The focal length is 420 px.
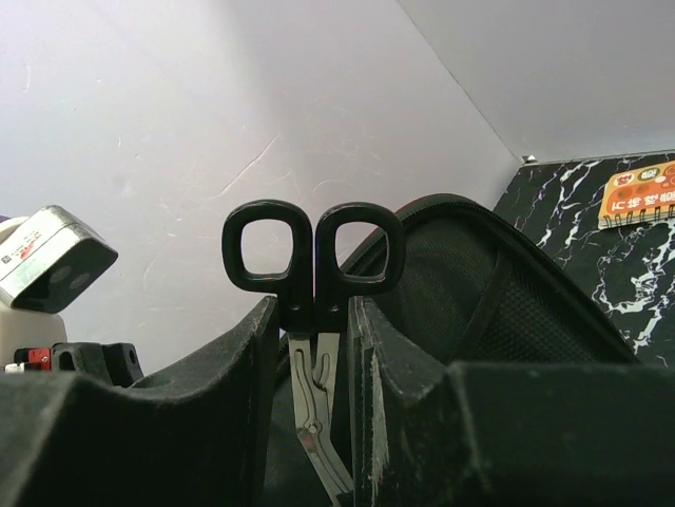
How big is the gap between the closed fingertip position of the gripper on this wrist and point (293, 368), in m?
0.027

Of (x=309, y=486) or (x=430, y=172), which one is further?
(x=430, y=172)

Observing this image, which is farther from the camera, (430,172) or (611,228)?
(430,172)

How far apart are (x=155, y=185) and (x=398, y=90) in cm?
35.5

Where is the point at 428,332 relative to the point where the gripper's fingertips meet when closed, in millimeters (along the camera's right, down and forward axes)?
(50, 18, 45)

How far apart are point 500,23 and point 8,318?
57.4 cm

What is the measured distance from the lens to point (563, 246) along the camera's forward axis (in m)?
0.505

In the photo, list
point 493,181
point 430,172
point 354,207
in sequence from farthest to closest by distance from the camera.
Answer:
point 493,181 → point 430,172 → point 354,207

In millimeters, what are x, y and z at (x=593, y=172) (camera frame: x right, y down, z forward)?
(339, -113, 546)

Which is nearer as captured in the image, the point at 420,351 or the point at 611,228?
the point at 420,351

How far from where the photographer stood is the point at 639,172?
48.1 centimetres

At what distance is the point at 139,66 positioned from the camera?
449mm

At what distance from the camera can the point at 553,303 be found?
22.1 centimetres

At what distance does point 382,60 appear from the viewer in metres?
0.576

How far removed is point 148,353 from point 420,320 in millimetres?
403

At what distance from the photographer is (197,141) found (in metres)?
0.484

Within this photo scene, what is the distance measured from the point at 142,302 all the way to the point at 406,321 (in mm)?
386

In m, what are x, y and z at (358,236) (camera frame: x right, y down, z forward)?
(0.028, -0.030, 0.591)

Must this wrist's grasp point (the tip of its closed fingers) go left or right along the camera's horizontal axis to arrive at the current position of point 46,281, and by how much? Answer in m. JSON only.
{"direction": "left", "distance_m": 0.118}

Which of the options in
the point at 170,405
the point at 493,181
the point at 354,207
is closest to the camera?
the point at 170,405

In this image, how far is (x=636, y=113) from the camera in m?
0.495

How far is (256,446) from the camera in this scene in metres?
0.087

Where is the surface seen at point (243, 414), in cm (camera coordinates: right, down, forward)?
(-1.7, 2.8, 7.3)

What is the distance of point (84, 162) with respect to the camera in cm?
43.7

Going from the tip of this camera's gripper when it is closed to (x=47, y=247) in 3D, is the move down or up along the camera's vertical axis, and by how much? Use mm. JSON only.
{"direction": "up", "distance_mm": 21}

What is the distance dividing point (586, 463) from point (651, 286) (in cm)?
46.8

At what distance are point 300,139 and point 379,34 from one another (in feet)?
0.626
